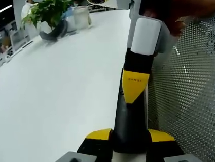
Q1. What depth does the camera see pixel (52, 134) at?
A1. Roughly 14.2 centimetres

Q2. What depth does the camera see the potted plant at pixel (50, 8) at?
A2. Roughly 44.4 centimetres

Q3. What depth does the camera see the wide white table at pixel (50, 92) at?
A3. Roughly 21.2 centimetres

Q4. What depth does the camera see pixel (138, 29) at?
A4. Roughly 7.2 centimetres

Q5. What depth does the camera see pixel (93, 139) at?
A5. Roughly 8.7 centimetres

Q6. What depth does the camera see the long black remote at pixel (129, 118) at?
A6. Roughly 11.4 centimetres

